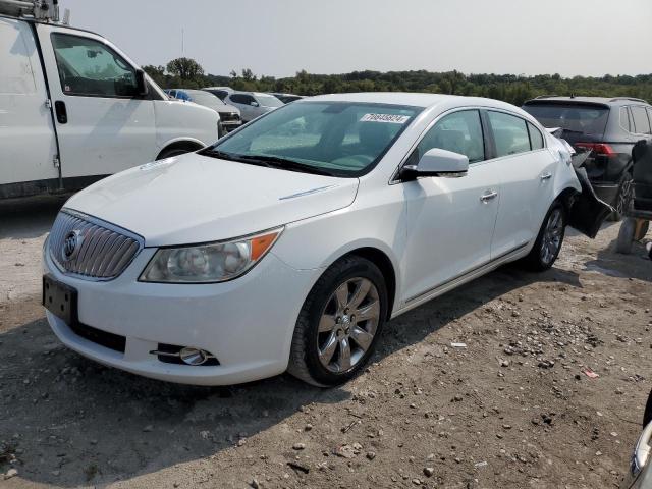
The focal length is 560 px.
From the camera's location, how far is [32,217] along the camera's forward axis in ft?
21.1

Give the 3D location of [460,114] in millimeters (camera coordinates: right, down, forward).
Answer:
(980, -943, 4031)

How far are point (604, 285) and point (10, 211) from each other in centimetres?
660

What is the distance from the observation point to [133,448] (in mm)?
2551

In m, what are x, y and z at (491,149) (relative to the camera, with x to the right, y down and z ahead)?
(1.28, -0.73, 4.28)

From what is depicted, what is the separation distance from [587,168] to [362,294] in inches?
213

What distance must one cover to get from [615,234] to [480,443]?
219 inches

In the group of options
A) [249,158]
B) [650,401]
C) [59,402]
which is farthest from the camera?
[249,158]

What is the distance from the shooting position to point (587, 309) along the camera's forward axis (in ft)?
15.1

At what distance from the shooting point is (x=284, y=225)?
8.89 ft

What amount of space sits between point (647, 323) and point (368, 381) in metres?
2.58

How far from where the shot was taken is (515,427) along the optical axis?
2.91m

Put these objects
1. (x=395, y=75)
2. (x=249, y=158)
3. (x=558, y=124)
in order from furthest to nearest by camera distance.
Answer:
(x=395, y=75) > (x=558, y=124) > (x=249, y=158)

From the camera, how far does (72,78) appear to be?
5.82 meters

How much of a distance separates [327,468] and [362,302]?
3.13 feet

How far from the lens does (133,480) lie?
236 cm

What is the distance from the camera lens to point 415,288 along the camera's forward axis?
354 cm

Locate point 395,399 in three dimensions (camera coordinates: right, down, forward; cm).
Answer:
(39, 86, 308)

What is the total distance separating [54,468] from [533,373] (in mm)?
2705

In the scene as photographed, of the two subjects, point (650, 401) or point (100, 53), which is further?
point (100, 53)

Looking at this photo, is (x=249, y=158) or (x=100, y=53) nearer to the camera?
(x=249, y=158)

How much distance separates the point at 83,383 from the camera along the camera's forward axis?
9.87 feet

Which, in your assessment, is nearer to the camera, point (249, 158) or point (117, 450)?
point (117, 450)
